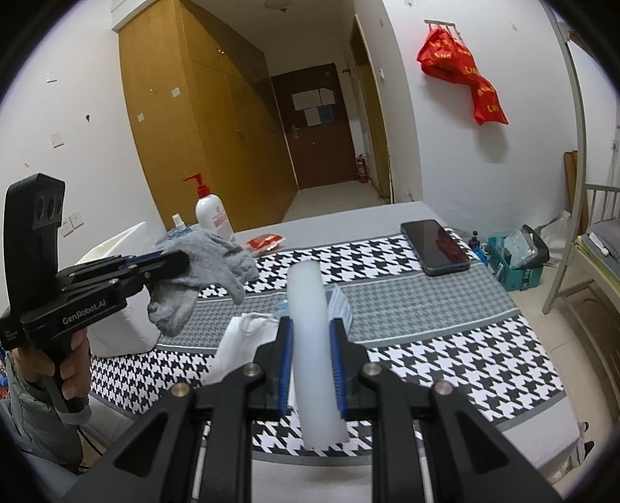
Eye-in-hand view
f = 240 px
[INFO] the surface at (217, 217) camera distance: 45.4 cm
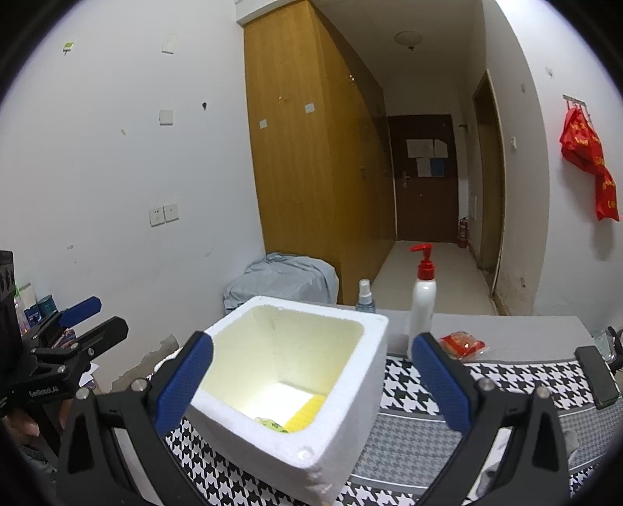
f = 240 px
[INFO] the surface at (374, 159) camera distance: 231.7 cm
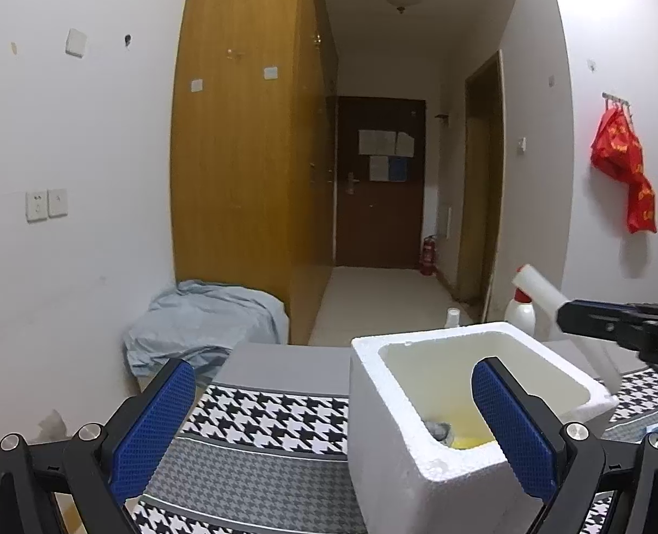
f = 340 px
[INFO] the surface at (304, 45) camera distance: 144.3 cm
